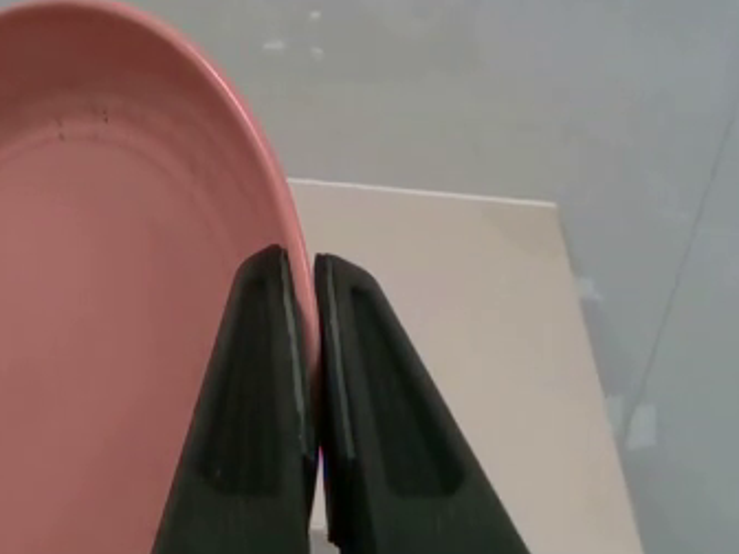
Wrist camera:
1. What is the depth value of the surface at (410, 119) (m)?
around 0.930 meters
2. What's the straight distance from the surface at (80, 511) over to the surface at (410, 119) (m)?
around 0.823 meters
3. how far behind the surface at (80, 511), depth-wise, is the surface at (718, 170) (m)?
around 0.784 meters
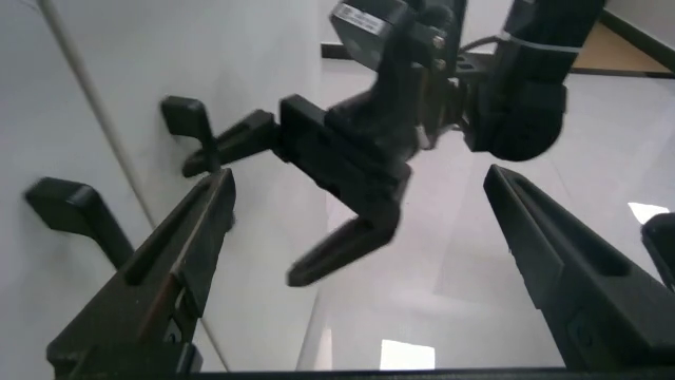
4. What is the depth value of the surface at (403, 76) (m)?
around 0.184 meters
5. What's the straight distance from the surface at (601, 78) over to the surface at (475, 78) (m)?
around 2.017 meters
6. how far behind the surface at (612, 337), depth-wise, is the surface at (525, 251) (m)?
around 0.028 meters
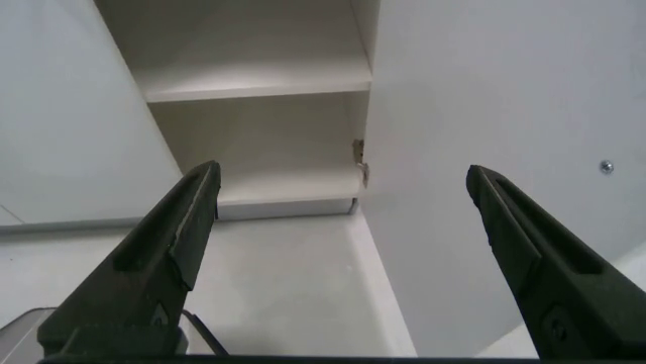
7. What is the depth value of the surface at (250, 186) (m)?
around 0.750 meters
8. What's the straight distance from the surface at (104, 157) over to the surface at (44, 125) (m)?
around 0.103 meters
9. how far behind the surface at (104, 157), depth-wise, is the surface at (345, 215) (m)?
around 0.192 meters
